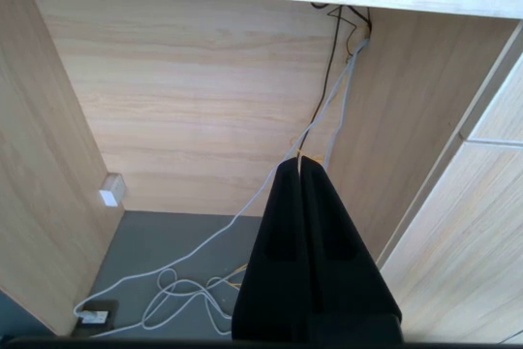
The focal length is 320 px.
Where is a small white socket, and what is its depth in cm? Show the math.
Location: (110, 189)
Edge pixels: (112, 173), (112, 206)
Size in pixels = 206 - 173 = 33 px
Real size ≈ 10.7 cm
Depth = focal length · real size / size in pixels = 320 · 10.7 / 33 = 103.8 cm
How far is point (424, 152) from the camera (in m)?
0.427
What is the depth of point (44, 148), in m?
0.746
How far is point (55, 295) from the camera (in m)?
0.842
